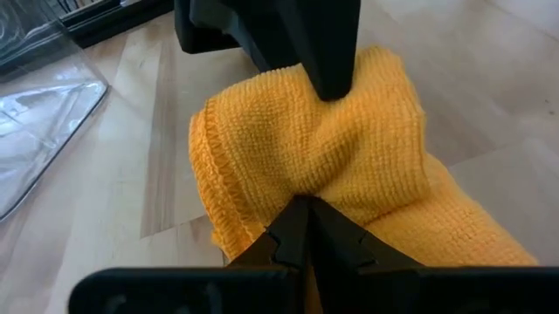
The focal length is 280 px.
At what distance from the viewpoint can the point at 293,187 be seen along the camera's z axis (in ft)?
0.33

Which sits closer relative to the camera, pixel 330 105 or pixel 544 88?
pixel 330 105

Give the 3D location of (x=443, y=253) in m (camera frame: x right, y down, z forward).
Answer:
(0.048, 0.028, 0.084)

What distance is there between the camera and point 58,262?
0.14m

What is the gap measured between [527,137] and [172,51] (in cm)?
24.9

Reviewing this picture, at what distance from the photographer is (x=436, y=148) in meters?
0.12

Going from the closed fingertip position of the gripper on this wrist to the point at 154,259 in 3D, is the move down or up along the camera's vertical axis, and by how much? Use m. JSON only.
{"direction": "down", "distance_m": 0.025}

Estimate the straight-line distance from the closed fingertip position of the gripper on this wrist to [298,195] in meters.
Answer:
0.008

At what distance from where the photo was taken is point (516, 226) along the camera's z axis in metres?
0.09

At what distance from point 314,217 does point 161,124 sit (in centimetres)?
13.7

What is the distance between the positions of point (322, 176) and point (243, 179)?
1.10 inches

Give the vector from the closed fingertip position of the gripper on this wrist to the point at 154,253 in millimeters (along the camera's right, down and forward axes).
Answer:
(-68, 23, 17)

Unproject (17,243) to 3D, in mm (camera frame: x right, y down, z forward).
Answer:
(-147, 47, 156)

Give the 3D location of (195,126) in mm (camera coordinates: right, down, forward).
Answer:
(-33, -12, 107)

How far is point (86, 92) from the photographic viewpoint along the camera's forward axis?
0.798 ft

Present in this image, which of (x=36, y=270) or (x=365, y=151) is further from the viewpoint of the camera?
(x=36, y=270)

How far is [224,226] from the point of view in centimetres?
10.3

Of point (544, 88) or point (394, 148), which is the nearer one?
point (394, 148)

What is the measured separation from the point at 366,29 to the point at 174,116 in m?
0.14

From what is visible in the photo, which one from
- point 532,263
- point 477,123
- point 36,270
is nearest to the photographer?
point 532,263

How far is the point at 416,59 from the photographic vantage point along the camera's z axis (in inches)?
5.97

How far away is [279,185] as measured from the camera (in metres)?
0.10

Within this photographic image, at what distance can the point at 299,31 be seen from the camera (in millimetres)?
92

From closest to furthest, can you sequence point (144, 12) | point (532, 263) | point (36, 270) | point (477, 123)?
point (532, 263) < point (477, 123) < point (36, 270) < point (144, 12)

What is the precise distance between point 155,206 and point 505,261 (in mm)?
143

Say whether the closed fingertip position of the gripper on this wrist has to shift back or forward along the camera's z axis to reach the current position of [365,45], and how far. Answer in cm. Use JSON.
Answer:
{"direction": "forward", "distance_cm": 6.2}
